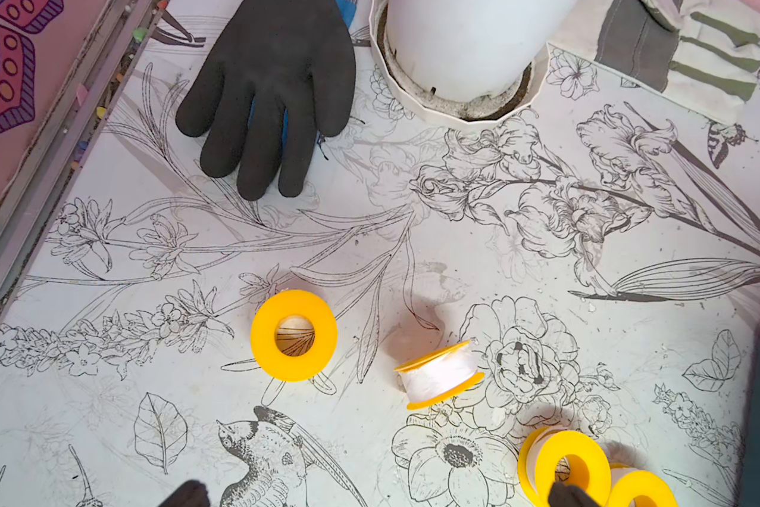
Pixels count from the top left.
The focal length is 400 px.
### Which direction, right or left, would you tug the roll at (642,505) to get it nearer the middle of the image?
left

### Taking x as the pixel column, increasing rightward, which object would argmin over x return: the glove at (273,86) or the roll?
the glove

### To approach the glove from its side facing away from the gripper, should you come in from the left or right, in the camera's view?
left

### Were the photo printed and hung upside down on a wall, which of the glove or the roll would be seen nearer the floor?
the glove

